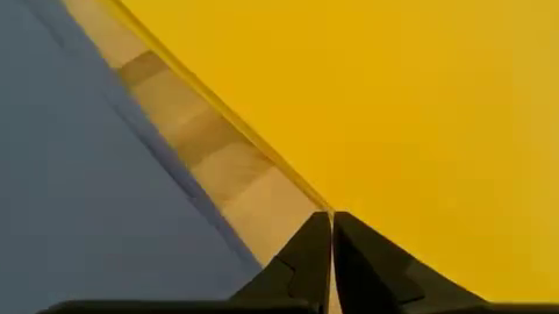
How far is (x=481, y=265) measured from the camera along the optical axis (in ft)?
0.649

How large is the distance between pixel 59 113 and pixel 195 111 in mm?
67

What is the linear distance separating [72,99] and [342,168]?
145 mm

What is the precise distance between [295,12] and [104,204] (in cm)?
15.7

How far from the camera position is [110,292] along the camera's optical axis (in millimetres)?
160

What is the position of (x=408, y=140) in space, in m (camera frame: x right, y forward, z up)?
(0.076, 0.219, 0.010)

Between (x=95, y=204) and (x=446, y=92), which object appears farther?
(x=446, y=92)

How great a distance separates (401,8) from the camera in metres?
0.250

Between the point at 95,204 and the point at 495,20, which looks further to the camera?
the point at 495,20

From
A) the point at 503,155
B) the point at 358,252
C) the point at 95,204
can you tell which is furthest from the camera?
the point at 503,155

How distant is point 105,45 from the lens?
21.2 cm

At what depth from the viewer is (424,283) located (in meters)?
0.064

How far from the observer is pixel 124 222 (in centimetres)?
17.6

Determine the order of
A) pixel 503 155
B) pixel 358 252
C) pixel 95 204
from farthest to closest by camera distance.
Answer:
pixel 503 155 > pixel 95 204 > pixel 358 252

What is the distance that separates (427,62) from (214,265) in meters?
0.177

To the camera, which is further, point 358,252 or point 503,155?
point 503,155

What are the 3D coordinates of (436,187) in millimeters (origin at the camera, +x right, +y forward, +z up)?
(89, 211, -18)

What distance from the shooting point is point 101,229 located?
17.1 centimetres

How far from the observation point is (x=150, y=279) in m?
0.167

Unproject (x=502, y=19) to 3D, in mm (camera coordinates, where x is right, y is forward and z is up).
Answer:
(156, 259, 96)

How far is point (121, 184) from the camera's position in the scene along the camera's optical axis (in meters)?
0.183

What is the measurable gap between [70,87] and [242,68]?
9.0 cm
